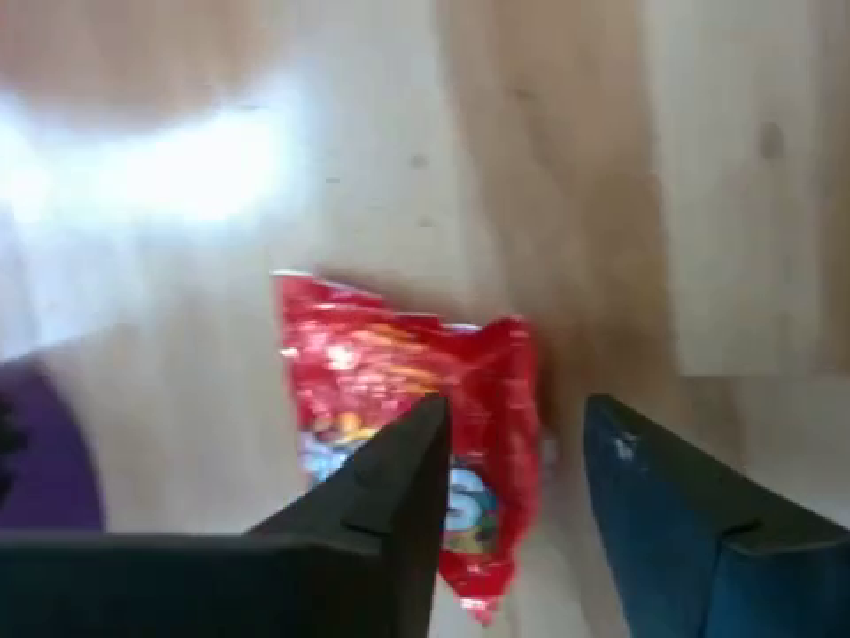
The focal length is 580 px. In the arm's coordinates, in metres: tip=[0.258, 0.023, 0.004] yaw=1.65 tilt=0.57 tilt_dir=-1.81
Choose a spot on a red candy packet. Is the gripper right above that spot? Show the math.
Red candy packet: at (370, 355)
Spot straight below the gripper: (540, 413)
Gap right in the picture: about -0.041 m
Gap up in the picture: about 0.008 m
Picture right, in the arm's axes = (cos(yaw), sin(yaw)) = (cos(1.65), sin(1.65)) = (-0.079, 0.997)
Picture up, in the arm's axes = (-sin(yaw), cos(yaw)) = (-0.997, -0.079)
Move = gap right * picture right + gap up * picture up = -0.041 * (-0.079, 0.997) + 0.008 * (-0.997, -0.079) = (-0.005, -0.042) m
Target = tip + move = (0.258, 0.023) + (-0.005, -0.042) = (0.253, -0.019) m
Distance to move = sqrt((-0.005)^2 + (-0.042)^2) = 0.042 m
Lined up (within 0.02 m)? 0.042 >= 0.02, so no
